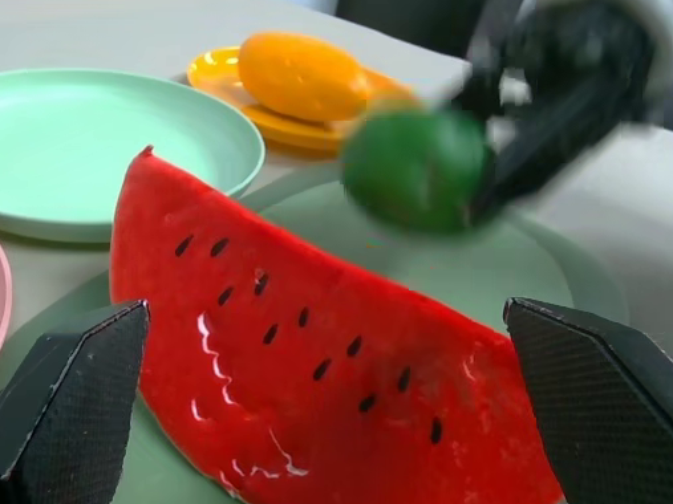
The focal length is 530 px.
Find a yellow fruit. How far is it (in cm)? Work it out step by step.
Position in the image: (298, 76)
Edge pixels: (240, 62), (370, 94)
Apparent size = √((370 − 240)² + (94 − 62)²) = 134 px
Actual size ≈ 9.7 cm
Depth = focal length × actual size / apparent size = 530 × 9.7 / 134 = 38.4 cm
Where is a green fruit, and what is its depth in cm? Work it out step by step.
Position in the image: (416, 162)
Edge pixels: (343, 171), (485, 171)
Apparent size = 485 − 343 = 142 px
Actual size ≈ 5.0 cm
Depth = focal length × actual size / apparent size = 530 × 5.0 / 142 = 18.7 cm
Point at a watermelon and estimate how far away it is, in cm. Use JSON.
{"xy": [351, 407], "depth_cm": 12.9}
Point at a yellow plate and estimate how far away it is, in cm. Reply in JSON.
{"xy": [211, 73], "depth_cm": 43.7}
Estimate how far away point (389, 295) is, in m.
0.125
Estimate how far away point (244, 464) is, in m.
0.145
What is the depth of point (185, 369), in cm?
15.4
